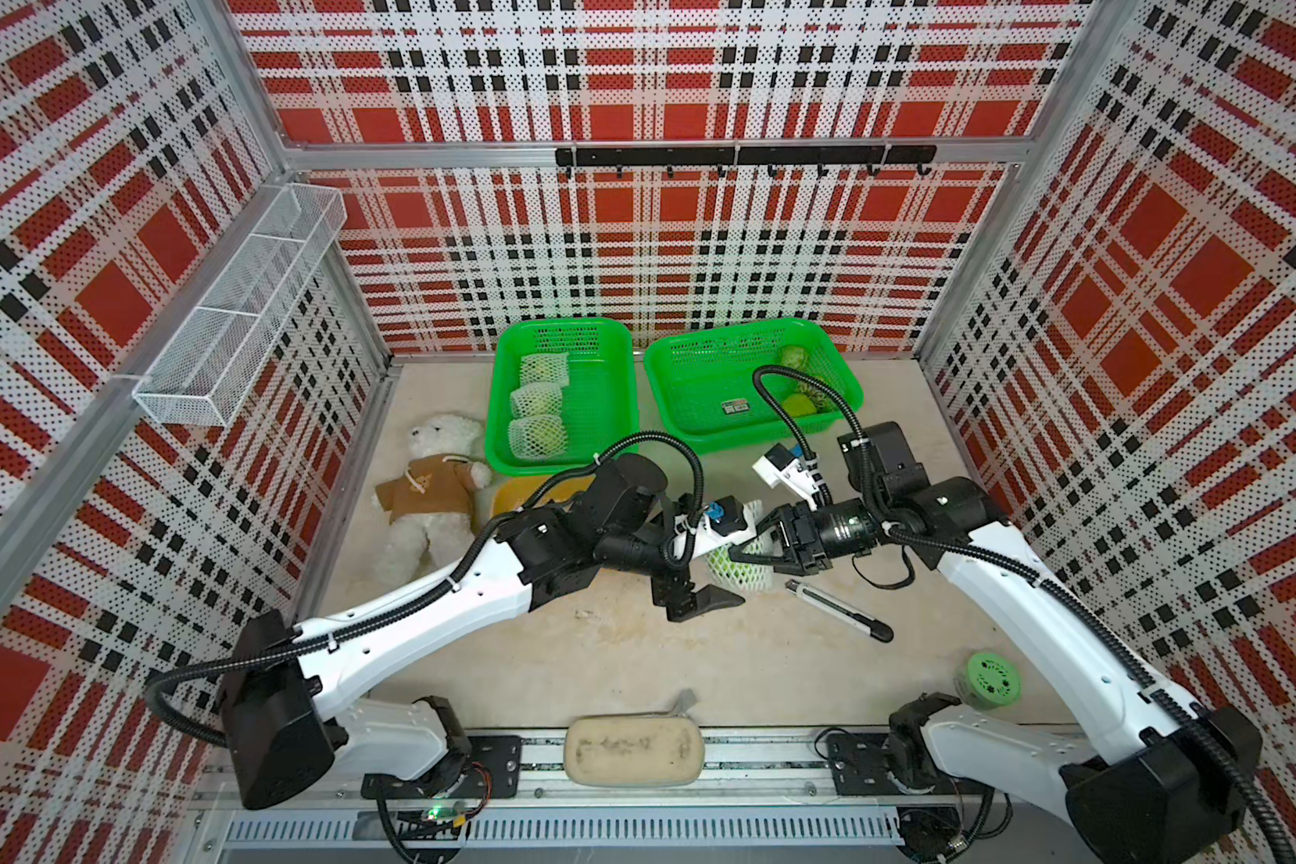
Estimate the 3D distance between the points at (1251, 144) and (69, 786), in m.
1.398
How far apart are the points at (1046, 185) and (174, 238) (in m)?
1.272
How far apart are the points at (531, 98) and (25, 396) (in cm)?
70.0
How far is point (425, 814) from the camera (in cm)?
71.3
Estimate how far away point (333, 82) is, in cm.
84.3
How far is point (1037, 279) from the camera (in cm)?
93.7
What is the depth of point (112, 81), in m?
0.632
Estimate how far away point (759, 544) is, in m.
0.643
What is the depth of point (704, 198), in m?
1.007
